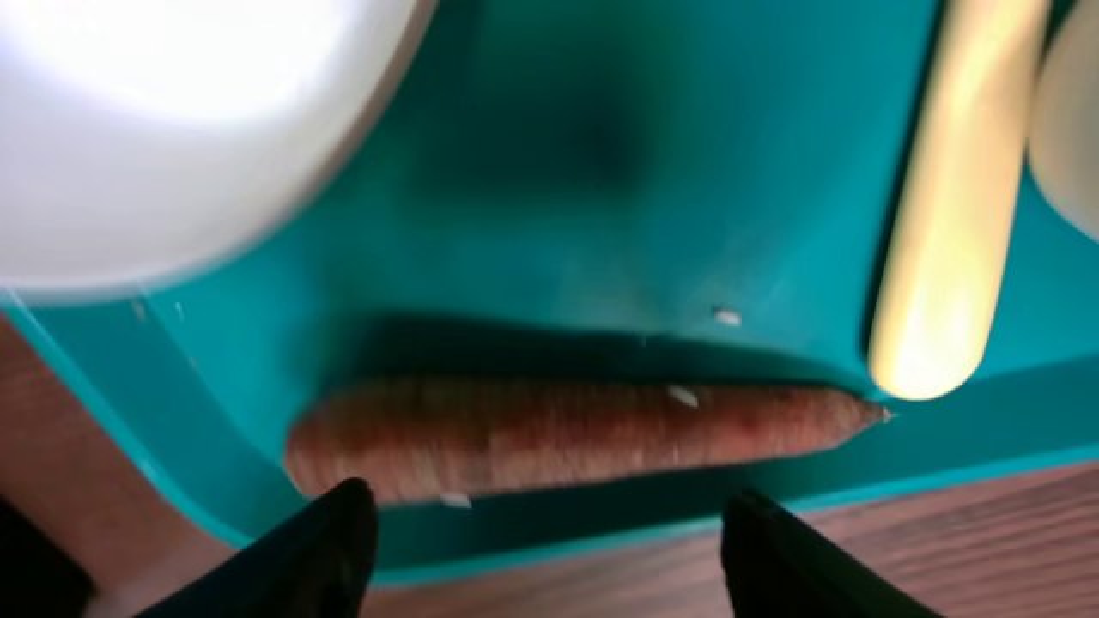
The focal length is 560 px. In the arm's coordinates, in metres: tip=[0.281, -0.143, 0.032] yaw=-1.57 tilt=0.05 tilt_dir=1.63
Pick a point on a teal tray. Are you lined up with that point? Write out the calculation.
Teal tray: at (653, 206)
Spot straight below the gripper: (556, 396)
Error right in the image ≈ 0.019 m
Error up in the image ≈ 0.042 m
Image right, in the arm's axes = (cos(yaw), sin(yaw)) = (cos(-1.57), sin(-1.57)) = (0.001, -1.000)
Image up, in the arm's axes = (-sin(yaw), cos(yaw)) = (1.000, 0.001)
Move = error right × image right + error up × image up = 0.019 × (0.001, -1.000) + 0.042 × (1.000, 0.001) = (0.042, -0.019) m
Target = tip + move = (0.281, -0.143) + (0.042, -0.019) = (0.323, -0.162) m
Length of the move = √(0.042² + (-0.019)²) = 0.046 m
Lined up (within 0.02 m)? 0.046 ≥ 0.02, so no
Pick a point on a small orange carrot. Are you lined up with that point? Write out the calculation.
Small orange carrot: at (576, 436)
Spot straight below the gripper: (556, 396)
Error right in the image ≈ 0.005 m
Error up in the image ≈ -0.008 m
Image right, in the arm's axes = (cos(yaw), sin(yaw)) = (cos(-1.57), sin(-1.57)) = (0.001, -1.000)
Image up, in the arm's axes = (-sin(yaw), cos(yaw)) = (1.000, 0.001)
Move = error right × image right + error up × image up = 0.005 × (0.001, -1.000) + (-0.008) × (1.000, 0.001) = (-0.008, -0.005) m
Target = tip + move = (0.281, -0.143) + (-0.008, -0.005) = (0.273, -0.148) m
Length of the move = √((-0.008)² + (-0.005)²) = 0.009 m
Lined up (within 0.02 m)? 0.009 < 0.02, so yes
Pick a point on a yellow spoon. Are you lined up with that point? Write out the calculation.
Yellow spoon: at (953, 206)
Spot straight below the gripper: (556, 396)
Error right in the image ≈ 0.071 m
Error up in the image ≈ 0.046 m
Image right, in the arm's axes = (cos(yaw), sin(yaw)) = (cos(-1.57), sin(-1.57)) = (0.001, -1.000)
Image up, in the arm's axes = (-sin(yaw), cos(yaw)) = (1.000, 0.001)
Move = error right × image right + error up × image up = 0.071 × (0.001, -1.000) + 0.046 × (1.000, 0.001) = (0.046, -0.071) m
Target = tip + move = (0.281, -0.143) + (0.046, -0.071) = (0.327, -0.214) m
Length of the move = √(0.046² + (-0.071)²) = 0.085 m
Lined up (within 0.02 m)? 0.085 ≥ 0.02, so no
